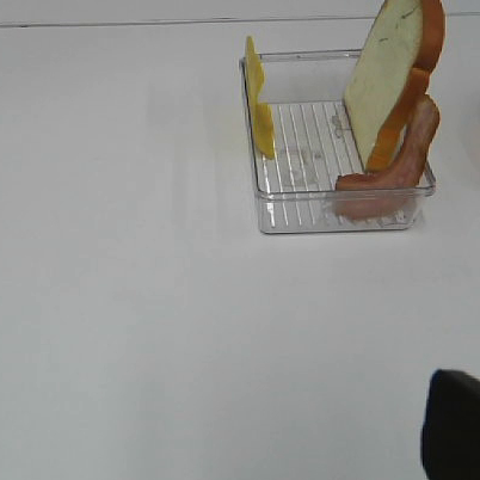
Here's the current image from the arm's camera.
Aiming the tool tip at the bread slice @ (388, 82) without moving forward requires 16.6 centimetres to the right and 3.6 centimetres up.
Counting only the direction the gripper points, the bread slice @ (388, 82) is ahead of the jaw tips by 39.7 centimetres.
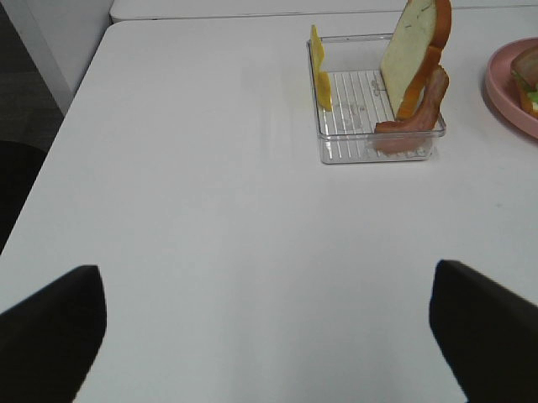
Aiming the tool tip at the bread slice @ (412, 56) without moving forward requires 17.2 centimetres to the right and 3.8 centimetres up.
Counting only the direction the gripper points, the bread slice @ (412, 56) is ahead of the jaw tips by 39.6 centimetres.
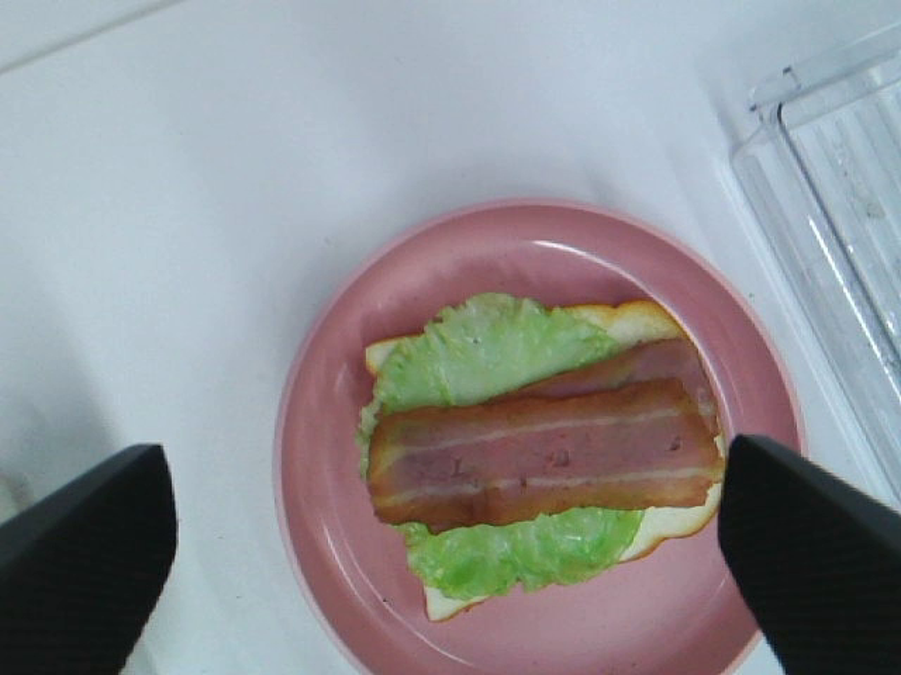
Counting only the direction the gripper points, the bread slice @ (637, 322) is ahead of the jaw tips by 16.1 centimetres.
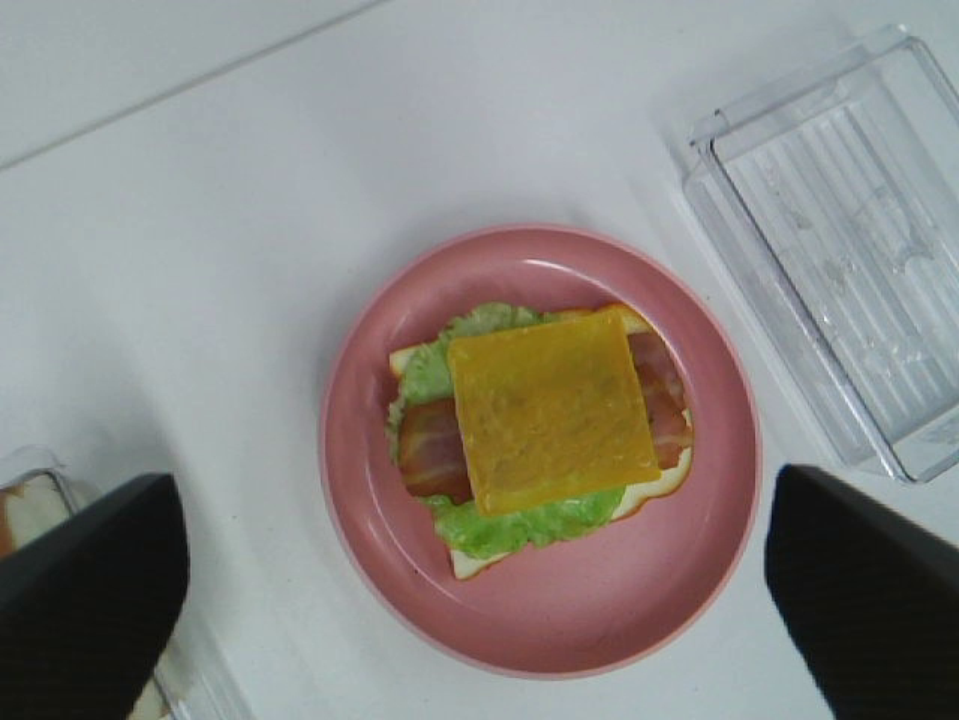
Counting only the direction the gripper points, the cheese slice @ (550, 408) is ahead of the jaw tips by 20.0 centimetres.
